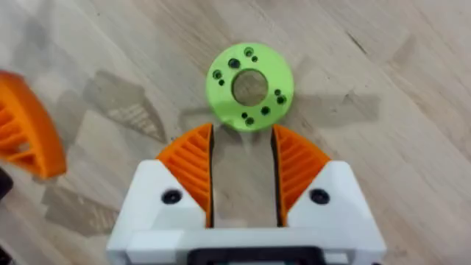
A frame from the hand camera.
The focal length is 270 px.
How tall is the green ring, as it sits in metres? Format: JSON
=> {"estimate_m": 0.020}
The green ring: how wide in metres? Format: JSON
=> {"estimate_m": 0.087}
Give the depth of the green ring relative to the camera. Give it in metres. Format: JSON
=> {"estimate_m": 0.267}
